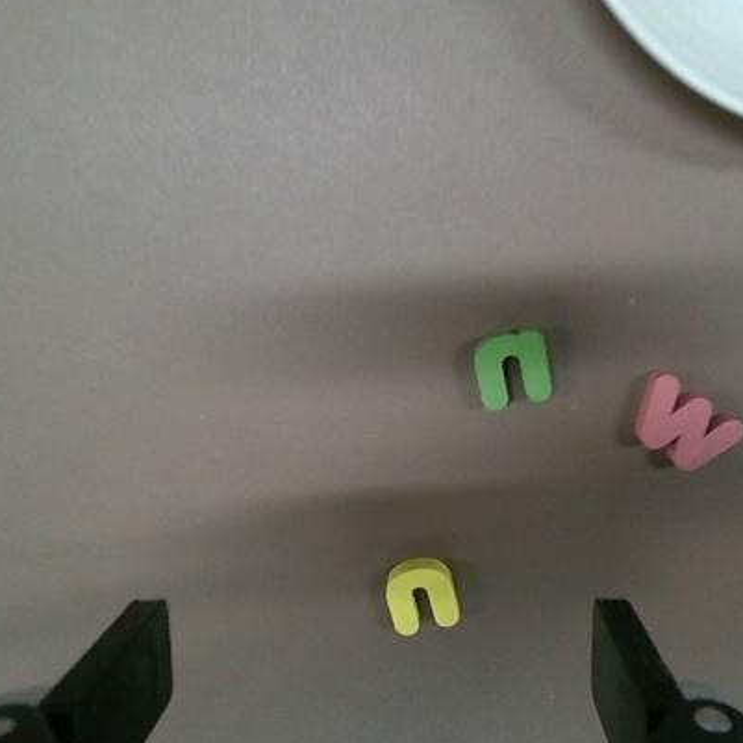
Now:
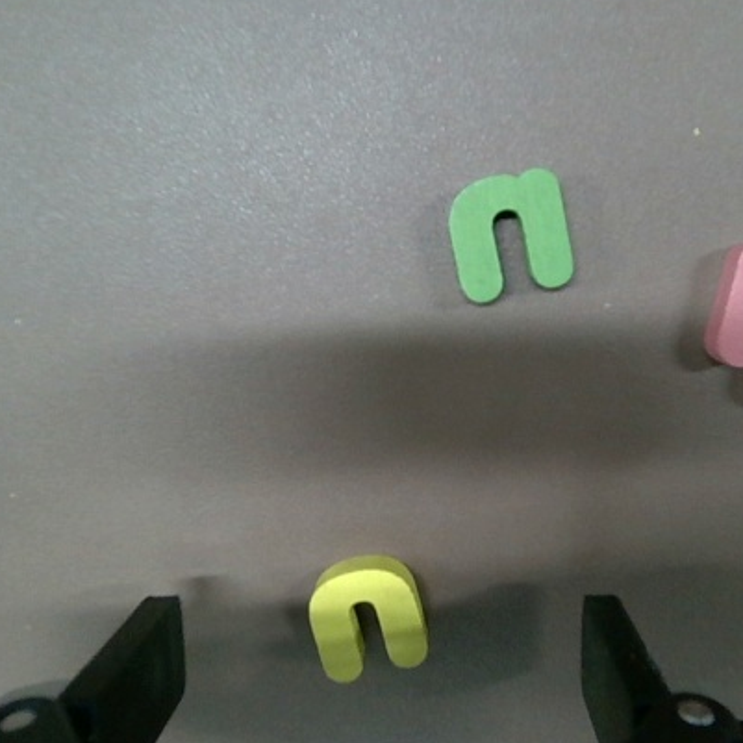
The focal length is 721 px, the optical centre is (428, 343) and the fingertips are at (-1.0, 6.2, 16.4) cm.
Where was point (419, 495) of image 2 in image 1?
[455, 523]
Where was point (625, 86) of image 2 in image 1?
[585, 273]
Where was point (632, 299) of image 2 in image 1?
[589, 402]
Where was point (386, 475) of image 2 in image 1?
[434, 510]
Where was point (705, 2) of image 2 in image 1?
[636, 219]
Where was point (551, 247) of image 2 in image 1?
[538, 377]
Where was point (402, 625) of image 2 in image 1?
[444, 602]
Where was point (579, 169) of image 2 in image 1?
[556, 324]
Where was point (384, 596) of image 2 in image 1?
[432, 584]
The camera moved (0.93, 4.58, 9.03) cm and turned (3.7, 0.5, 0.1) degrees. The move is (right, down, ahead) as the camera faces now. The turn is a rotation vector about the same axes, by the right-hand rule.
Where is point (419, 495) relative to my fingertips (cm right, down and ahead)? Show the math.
Same point in image 1: (455, 523)
Lens distortion: small
Without the rotation = (455, 523) rotated by (-3.7, -0.5, -0.1) degrees = (450, 573)
Shift in y = 573 - 495 = 78 px
Pixels from centre = 573 - 343 = 230 px
Depth = (focal length × move down - pixels from centre × move ahead) / shift = (721 × 4.58 - 230 × 9.03) / 78 = (3302.18 - 2076.9) / 78 = 1225.28 / 78 = 15.7 cm
Right of the camera = (x - centre x) × depth / focal length = (419 - 428) × 15.7 / 721 = -0.2 cm
Down from the camera = (y - centre y) × depth / focal length = (495 - 343) × 15.7 / 721 = 3.3 cm
Offset = (right, down, depth) - fingertips = (-0.2, 3.3, 15.7) - (-1.0, 6.2, 16.4) = (0.8, -2.9, -0.7) cm
Is that point where the fingertips would close? no
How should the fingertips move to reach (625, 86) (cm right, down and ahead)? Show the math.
Same point in image 1: (585, 273)
Lens distortion: small
Without the rotation = (585, 273) rotated by (-3.7, -0.5, -0.1) degrees = (578, 320)
Shift in y = 320 - 86 = 234 px
Pixels from centre = 320 - 343 = -23 px
Depth = (focal length × move down - pixels from centre × move ahead) / shift = (721 × 4.58 - (-23) × 9.03) / 234 = (3302.18 - (-207.69)) / 234 = 3509.87 / 234 = 15.0 cm
Right of the camera = (x - centre x) × depth / focal length = (625 - 428) × 15.0 / 721 = 4.1 cm
Down from the camera = (y - centre y) × depth / focal length = (86 - 343) × 15.0 / 721 = -5.3 cm
Offset = (right, down, depth) - fingertips = (4.1, -5.3, 15.0) - (-1.0, 6.2, 16.4) = (5.1, -11.5, -1.4) cm
Is that point where the fingertips would close? no
